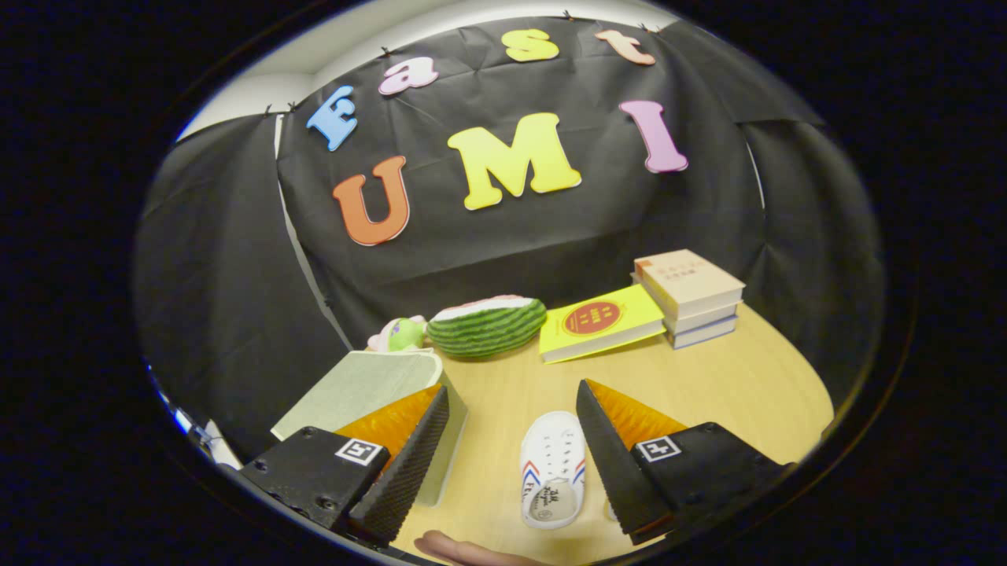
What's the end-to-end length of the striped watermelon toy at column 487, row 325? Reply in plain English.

My estimate is 30 cm.

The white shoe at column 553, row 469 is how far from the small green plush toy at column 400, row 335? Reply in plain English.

They're about 55 cm apart.

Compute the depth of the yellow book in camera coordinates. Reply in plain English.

The depth is 55 cm.

